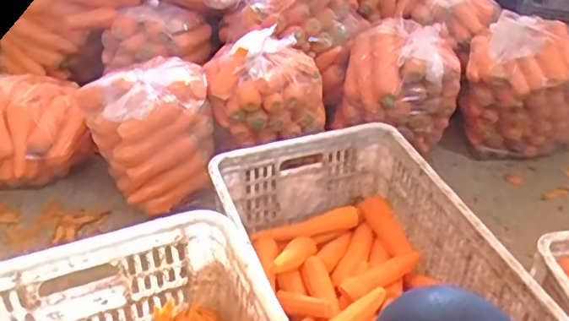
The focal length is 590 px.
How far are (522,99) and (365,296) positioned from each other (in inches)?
25.48

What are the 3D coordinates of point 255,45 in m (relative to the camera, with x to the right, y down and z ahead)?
(-0.063, -0.249, 1.275)

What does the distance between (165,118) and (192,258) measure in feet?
1.268

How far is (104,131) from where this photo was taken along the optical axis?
1186mm

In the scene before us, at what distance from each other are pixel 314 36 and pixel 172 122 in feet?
1.543

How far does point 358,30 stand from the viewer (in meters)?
1.534

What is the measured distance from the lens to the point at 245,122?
1.258 meters

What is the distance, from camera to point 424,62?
4.281 feet

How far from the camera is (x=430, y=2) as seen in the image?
5.365 feet

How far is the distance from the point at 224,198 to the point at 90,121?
0.418 m

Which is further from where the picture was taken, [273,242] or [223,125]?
[223,125]

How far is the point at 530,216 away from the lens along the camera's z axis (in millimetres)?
1326

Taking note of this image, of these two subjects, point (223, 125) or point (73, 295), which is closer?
point (73, 295)

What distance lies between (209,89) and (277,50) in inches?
7.04

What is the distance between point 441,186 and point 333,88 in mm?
550

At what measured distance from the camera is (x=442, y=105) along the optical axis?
4.539 feet

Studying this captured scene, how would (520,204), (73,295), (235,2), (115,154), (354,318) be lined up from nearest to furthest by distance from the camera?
(73,295), (354,318), (115,154), (520,204), (235,2)

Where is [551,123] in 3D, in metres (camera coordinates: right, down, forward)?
(0.619, -0.085, 1.368)

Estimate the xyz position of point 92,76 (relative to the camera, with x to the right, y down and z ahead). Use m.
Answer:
(-0.500, -0.219, 1.536)

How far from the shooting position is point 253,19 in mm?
1436

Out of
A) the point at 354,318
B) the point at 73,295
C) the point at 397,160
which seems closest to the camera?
the point at 73,295

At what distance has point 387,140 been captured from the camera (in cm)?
111.7

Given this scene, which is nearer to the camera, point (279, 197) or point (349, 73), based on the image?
point (279, 197)
